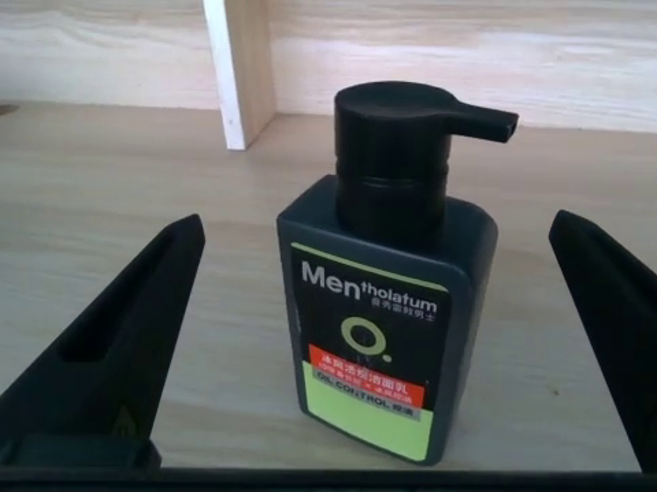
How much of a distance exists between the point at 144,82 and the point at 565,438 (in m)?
0.526

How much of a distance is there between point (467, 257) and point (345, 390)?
0.074 m

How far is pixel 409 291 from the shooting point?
119 millimetres

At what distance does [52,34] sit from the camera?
51.9 cm

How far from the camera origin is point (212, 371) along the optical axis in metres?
0.212

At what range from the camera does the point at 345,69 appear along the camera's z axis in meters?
0.431

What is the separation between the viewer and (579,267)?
0.340 ft

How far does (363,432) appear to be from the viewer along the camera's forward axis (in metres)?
0.171

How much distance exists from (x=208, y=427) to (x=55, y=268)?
0.540 feet

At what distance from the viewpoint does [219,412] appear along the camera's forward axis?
0.194 meters

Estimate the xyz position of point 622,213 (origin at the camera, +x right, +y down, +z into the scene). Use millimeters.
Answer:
(202, -22, 300)

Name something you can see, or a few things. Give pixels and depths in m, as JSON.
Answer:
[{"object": "pump bottle", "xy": [382, 340], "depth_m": 0.135}]

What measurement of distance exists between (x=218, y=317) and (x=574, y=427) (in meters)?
0.173

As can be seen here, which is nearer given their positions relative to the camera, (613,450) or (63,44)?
(613,450)

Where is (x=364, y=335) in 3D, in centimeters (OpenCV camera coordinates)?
(1.1, 2.7, 13.8)

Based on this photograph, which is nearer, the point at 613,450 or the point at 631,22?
the point at 613,450

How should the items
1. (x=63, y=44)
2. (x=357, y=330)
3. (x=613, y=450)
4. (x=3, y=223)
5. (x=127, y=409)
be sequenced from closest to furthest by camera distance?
(x=127, y=409)
(x=357, y=330)
(x=613, y=450)
(x=3, y=223)
(x=63, y=44)

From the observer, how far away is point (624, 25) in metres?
0.346
